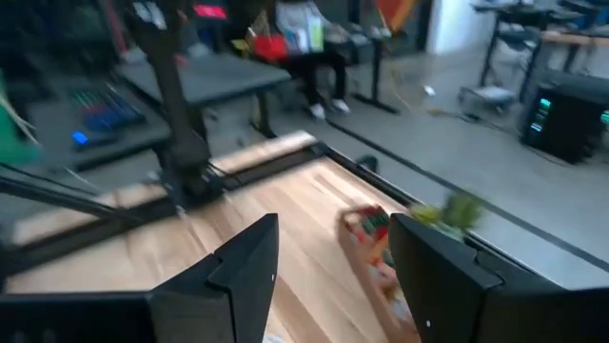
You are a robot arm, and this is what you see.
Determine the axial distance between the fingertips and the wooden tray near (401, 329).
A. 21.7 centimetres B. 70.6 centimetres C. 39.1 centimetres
A.
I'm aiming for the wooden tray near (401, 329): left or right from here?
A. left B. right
B.
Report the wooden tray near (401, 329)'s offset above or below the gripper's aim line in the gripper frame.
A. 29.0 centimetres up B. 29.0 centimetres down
B.
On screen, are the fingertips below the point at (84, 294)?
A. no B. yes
A.
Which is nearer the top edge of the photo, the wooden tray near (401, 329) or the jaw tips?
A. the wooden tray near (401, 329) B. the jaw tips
B.
